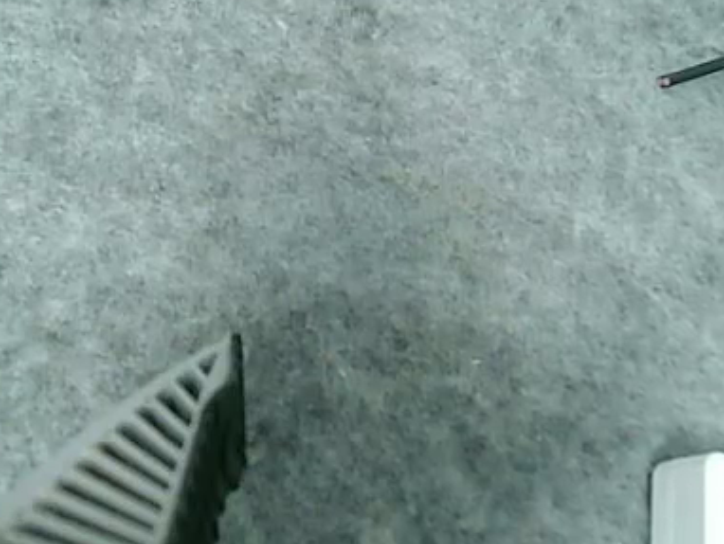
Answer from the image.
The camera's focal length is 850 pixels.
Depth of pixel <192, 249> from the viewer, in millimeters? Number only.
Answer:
176
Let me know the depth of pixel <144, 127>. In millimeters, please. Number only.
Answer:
182
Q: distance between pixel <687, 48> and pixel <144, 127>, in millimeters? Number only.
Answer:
157
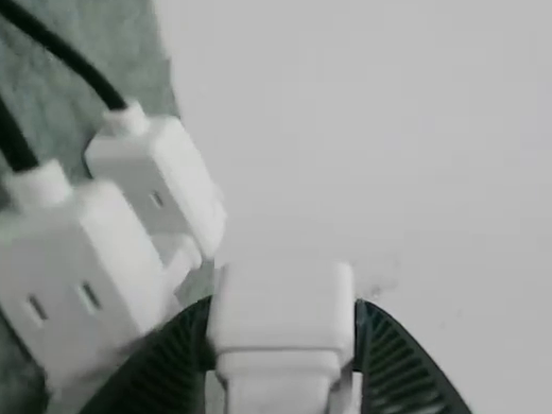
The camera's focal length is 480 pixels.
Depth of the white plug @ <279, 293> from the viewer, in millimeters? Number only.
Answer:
111
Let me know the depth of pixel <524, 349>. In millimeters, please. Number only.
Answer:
269
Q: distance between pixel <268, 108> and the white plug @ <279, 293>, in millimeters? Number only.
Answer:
138
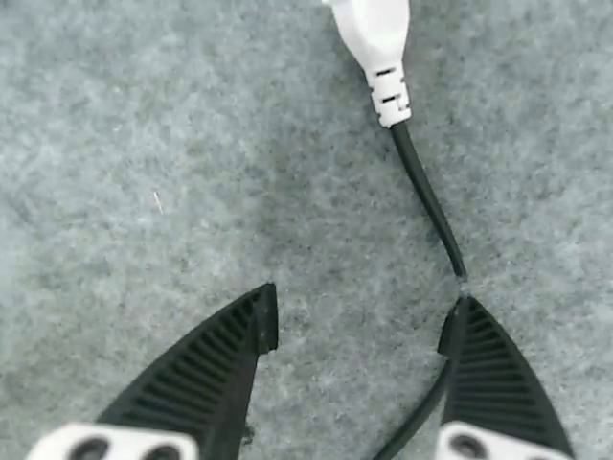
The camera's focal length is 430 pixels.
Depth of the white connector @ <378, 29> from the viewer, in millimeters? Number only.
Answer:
117
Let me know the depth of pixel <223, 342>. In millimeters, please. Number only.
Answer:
102
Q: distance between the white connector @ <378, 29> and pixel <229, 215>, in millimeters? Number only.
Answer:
69
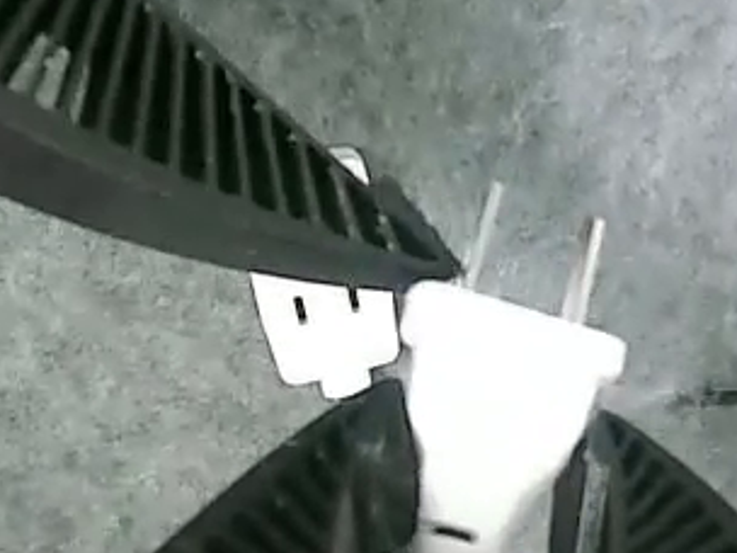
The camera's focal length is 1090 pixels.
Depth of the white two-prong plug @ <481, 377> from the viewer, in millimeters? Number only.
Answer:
123
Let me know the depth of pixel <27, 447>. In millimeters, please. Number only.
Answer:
272
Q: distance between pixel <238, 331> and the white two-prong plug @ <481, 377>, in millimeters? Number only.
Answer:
152
